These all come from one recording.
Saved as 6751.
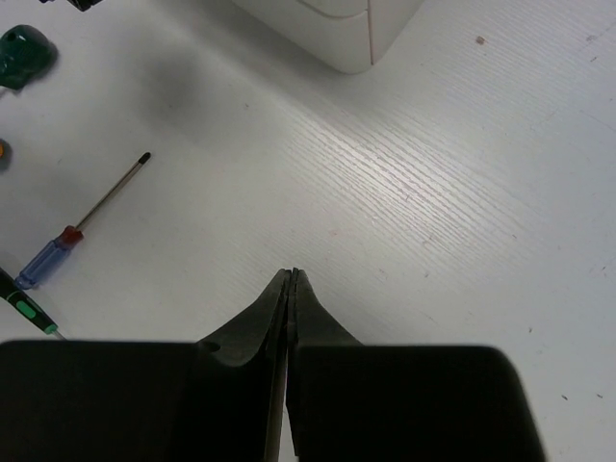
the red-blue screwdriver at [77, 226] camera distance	34 centimeters
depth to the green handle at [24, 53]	33 centimeters
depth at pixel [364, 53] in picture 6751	27 centimeters
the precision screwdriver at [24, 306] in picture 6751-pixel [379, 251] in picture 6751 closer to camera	Pixel [379, 251] in picture 6751
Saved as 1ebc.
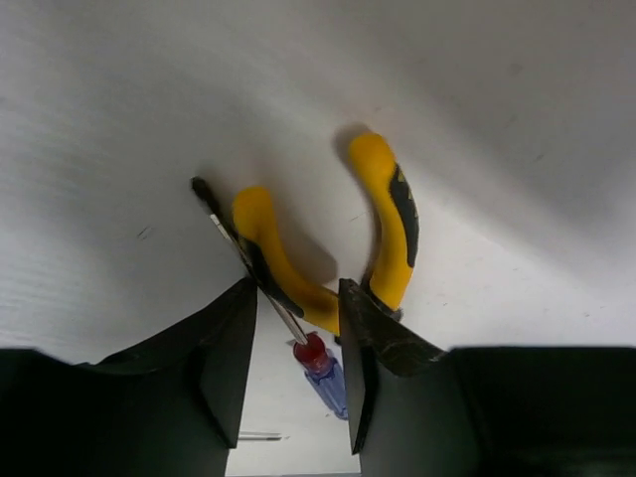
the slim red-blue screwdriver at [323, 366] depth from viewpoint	18 centimeters
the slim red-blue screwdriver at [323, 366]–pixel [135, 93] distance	14 centimeters
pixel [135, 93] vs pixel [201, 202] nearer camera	Pixel [135, 93]
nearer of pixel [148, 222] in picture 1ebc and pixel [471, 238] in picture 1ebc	Pixel [148, 222] in picture 1ebc
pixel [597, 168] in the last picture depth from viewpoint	15 centimeters
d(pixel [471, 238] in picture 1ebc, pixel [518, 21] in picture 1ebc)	8 centimeters
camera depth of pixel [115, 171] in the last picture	11 centimeters
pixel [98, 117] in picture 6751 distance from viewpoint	34 centimeters
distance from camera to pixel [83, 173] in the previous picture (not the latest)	34 centimeters
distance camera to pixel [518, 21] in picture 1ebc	10 centimeters
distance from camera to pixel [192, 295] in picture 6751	32 centimeters
